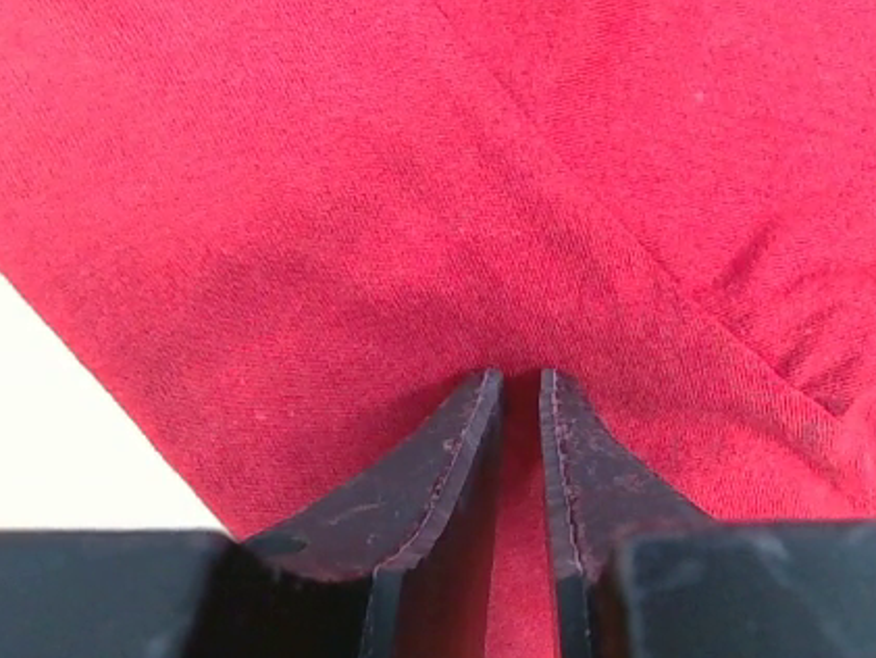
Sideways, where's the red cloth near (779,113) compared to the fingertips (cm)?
4.8 cm right.
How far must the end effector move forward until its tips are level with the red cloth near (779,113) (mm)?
38 mm.
